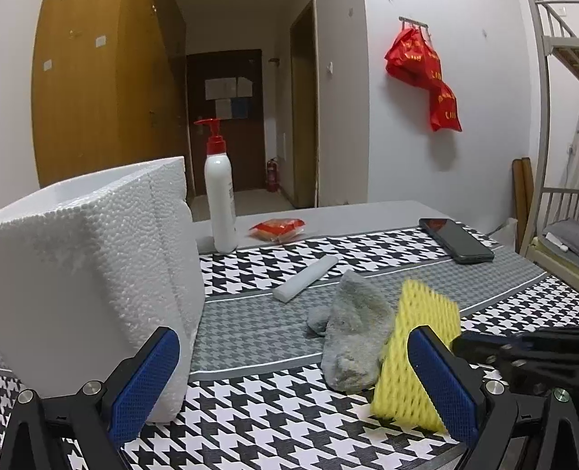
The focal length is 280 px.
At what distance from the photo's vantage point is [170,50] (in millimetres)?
2215

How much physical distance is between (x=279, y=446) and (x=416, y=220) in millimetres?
497

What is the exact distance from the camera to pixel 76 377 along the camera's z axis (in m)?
0.127

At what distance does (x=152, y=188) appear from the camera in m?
0.169

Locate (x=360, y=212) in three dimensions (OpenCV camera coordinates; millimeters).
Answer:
(149, -48, 571)

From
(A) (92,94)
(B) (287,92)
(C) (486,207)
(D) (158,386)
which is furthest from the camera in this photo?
(B) (287,92)

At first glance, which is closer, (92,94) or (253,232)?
(253,232)

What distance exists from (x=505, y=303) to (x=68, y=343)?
420 mm

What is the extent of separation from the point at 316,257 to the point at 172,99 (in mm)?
2833

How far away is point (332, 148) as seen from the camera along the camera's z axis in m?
1.863

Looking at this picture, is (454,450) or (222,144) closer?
(454,450)

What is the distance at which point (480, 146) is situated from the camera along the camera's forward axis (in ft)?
4.902

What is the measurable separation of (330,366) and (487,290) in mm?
241

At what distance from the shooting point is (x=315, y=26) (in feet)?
5.685

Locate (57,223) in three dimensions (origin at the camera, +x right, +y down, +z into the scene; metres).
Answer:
(-0.104, -0.007, 0.092)

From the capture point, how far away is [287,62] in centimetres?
271.3

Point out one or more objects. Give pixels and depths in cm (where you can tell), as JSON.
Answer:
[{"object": "red bag", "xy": [424, 73], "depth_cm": 113.6}, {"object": "grey sock", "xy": [354, 335], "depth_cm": 22.4}, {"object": "white foam box", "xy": [73, 285], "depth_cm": 10.4}, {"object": "white foam strip", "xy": [306, 279], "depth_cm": 33.0}, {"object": "yellow foam net", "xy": [401, 373]}]

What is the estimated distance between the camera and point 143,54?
140.3 centimetres
